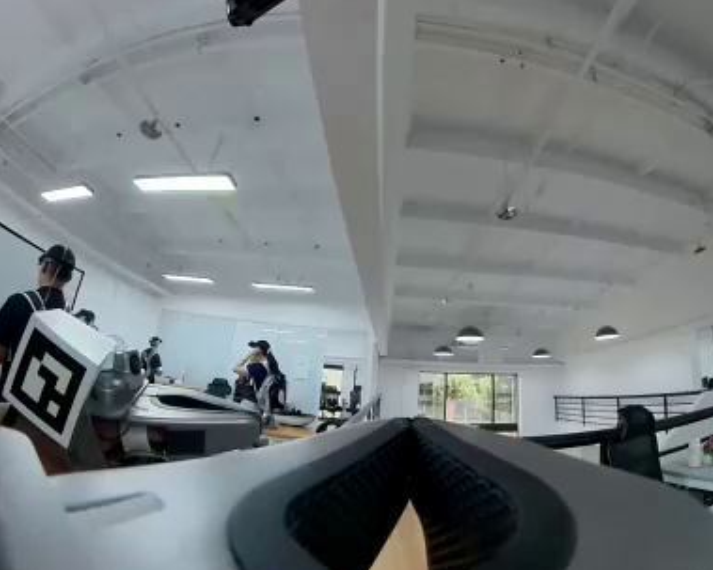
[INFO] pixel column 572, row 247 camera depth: 4.25 m.
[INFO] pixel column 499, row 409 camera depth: 5.76 m.
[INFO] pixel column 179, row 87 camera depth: 2.48 m.
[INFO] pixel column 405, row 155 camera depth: 3.16 m.
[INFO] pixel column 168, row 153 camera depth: 3.47 m.
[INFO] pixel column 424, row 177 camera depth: 3.48 m.
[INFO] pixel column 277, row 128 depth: 2.98 m.
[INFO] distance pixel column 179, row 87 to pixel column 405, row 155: 2.60 m.
